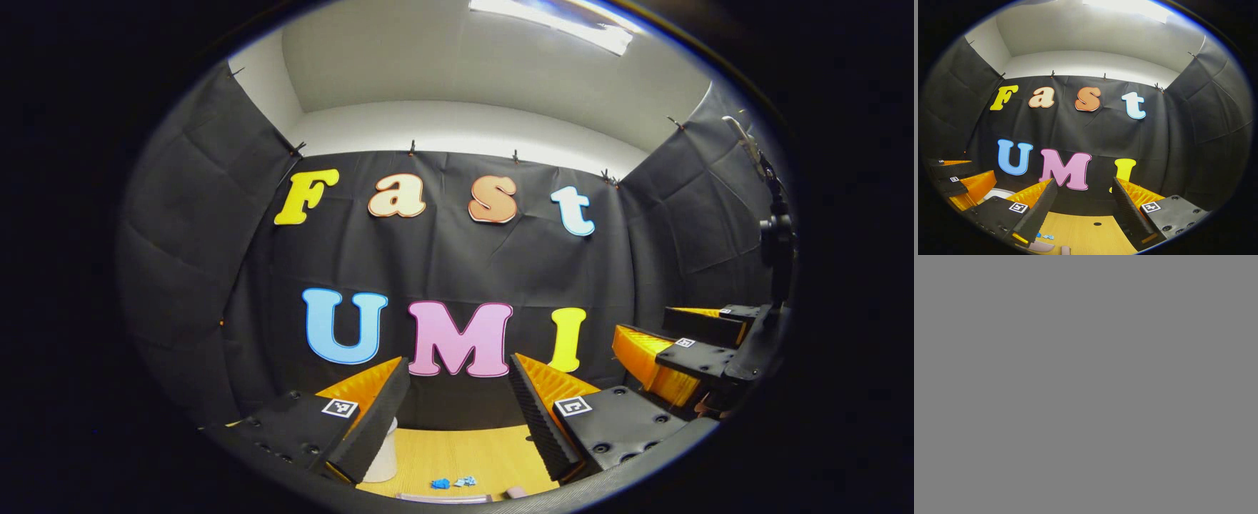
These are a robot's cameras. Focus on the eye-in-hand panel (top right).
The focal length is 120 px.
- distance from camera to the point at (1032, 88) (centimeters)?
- roughly 85.0 cm
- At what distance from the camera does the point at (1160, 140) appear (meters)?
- roughly 0.732 m
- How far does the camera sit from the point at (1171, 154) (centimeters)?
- roughly 67.2 cm
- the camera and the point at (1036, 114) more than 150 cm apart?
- no
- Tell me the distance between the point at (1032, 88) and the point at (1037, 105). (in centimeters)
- roughly 23.1 cm
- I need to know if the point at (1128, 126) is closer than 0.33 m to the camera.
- no
